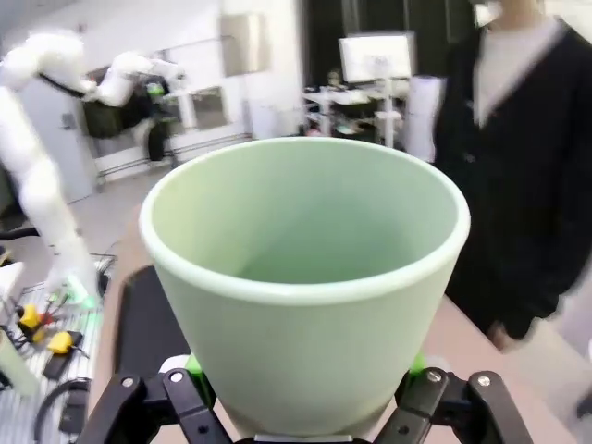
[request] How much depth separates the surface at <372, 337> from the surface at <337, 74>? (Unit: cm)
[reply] 335.1 cm
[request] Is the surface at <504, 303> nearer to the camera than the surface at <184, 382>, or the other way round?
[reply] the surface at <184, 382>
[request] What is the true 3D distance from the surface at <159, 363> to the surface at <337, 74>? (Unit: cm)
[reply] 360.0 cm
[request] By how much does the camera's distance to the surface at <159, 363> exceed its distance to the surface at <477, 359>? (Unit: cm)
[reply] 6.6 cm
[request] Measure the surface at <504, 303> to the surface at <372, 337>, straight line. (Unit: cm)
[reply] 66.8 cm
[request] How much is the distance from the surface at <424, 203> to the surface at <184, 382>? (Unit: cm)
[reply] 9.3 cm
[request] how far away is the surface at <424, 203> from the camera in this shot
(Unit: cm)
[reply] 9.8 cm
